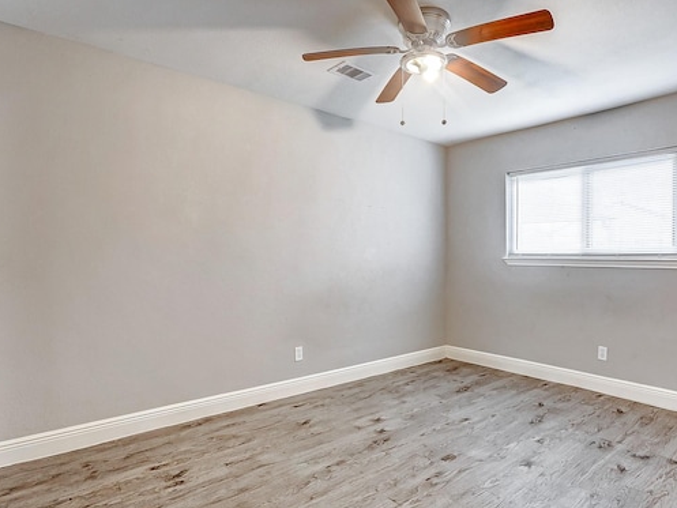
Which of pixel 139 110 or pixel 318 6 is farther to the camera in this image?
pixel 139 110

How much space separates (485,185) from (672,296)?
2063mm

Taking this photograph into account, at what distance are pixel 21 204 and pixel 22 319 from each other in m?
0.67

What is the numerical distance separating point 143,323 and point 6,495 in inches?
44.3

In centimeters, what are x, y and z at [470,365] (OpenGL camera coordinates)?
(147, -124, -454)

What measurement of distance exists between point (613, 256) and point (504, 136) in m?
1.66

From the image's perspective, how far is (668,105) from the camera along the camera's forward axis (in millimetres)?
3211

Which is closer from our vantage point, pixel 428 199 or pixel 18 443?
pixel 18 443

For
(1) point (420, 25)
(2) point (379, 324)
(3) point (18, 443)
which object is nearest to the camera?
(1) point (420, 25)

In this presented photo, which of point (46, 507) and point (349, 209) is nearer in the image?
point (46, 507)

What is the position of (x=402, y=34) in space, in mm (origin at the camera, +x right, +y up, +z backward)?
(356, 1192, -2317)

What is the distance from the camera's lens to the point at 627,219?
11.5 ft

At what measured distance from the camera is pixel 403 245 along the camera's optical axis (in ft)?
15.0

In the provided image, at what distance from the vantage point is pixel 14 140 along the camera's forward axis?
264cm

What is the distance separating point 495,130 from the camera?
4.28 metres

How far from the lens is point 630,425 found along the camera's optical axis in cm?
284

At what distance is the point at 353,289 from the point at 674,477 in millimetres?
2769

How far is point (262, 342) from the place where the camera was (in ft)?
11.7

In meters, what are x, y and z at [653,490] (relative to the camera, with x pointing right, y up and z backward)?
(1.64, -1.24, -2.03)

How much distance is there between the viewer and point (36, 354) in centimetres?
267

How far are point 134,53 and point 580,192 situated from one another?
12.6 feet

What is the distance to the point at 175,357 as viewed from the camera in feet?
10.3

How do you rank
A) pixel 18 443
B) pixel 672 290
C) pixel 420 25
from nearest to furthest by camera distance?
pixel 420 25
pixel 18 443
pixel 672 290
